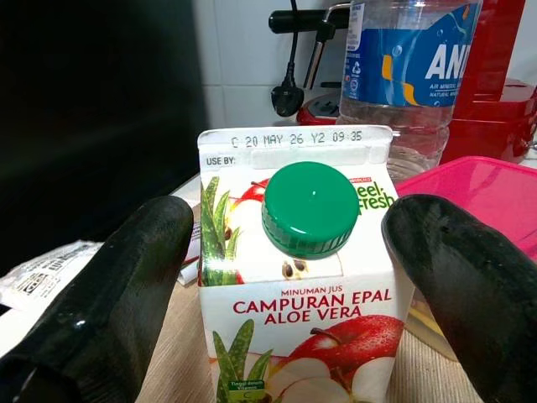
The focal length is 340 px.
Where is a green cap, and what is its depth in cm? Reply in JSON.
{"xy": [310, 203], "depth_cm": 9.2}
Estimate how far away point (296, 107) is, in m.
0.45
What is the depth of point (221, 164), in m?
0.11
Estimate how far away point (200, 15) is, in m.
0.58
